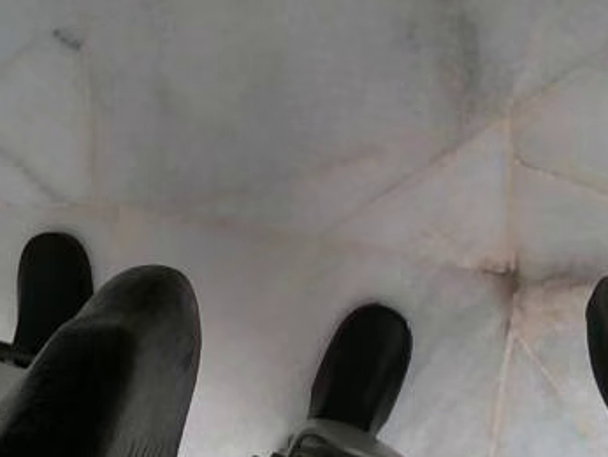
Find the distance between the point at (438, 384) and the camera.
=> 62.9 cm
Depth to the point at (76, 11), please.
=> 66.5 cm
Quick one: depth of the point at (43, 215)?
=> 66.8 cm
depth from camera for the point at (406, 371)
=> 62.3 cm
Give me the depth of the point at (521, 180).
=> 62.2 cm
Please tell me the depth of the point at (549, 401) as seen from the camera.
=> 61.9 cm
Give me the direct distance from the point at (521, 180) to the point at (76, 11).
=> 43.7 cm
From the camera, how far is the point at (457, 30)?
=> 62.9 cm
